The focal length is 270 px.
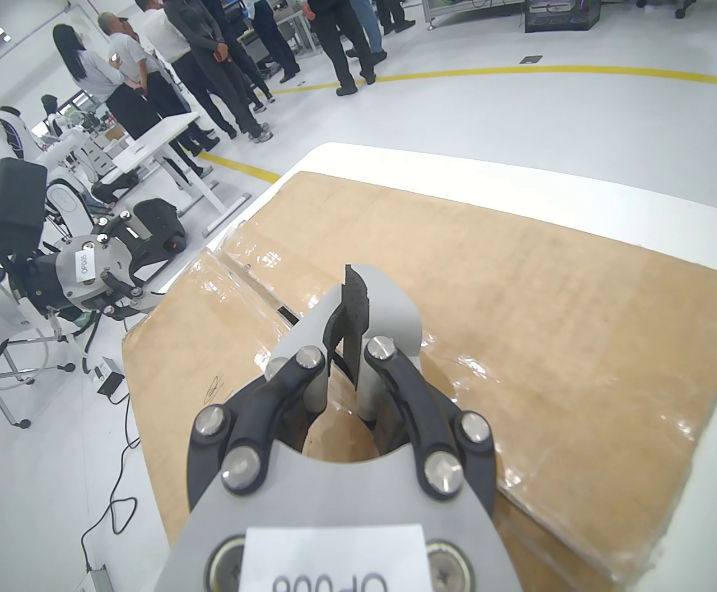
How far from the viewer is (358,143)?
1945 mm

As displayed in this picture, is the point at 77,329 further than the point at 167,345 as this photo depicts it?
Yes

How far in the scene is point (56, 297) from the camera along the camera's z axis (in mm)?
258

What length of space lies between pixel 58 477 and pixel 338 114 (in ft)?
10.024

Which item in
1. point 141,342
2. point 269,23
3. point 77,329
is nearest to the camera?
point 141,342

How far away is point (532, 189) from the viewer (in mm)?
339

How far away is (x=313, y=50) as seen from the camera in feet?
12.881

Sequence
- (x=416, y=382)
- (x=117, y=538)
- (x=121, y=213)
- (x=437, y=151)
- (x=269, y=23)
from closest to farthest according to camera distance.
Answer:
(x=416, y=382) < (x=121, y=213) < (x=117, y=538) < (x=437, y=151) < (x=269, y=23)

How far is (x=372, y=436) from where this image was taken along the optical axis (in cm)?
10.9

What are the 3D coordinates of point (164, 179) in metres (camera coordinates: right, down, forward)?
(-2.124, -1.262, 3.108)

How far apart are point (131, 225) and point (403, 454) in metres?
0.362

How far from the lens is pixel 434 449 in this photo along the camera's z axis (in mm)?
60

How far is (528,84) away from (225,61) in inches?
96.02

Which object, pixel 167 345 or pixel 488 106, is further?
pixel 488 106

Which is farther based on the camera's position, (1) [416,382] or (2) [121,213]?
(2) [121,213]

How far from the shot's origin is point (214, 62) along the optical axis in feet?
7.194

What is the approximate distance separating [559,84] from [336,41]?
1725mm

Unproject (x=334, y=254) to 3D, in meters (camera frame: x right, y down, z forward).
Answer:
(-0.008, -0.021, 0.178)

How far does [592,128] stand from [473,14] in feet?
8.743

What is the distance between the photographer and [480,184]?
1.262 feet

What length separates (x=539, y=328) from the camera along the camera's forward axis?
0.109 metres

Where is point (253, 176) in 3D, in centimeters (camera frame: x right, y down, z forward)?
(-78.5, -93.0, 227.6)

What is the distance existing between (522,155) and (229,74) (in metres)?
2.530
